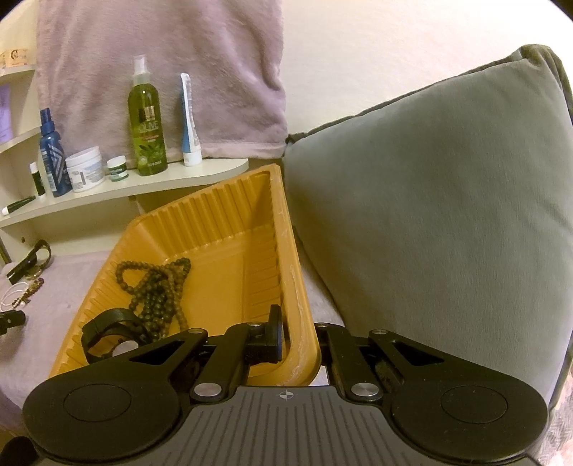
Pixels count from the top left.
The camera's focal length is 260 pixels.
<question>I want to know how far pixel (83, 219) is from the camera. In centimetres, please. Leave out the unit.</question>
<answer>39.4</answer>
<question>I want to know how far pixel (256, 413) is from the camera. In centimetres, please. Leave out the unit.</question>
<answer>4.6</answer>
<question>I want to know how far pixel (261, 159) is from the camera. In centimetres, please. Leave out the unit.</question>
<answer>39.2</answer>
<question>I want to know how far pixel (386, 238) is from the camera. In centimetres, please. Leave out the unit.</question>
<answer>20.1</answer>
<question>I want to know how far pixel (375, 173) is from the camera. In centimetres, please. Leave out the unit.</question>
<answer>21.0</answer>
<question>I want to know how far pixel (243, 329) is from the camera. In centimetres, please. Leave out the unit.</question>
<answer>9.4</answer>
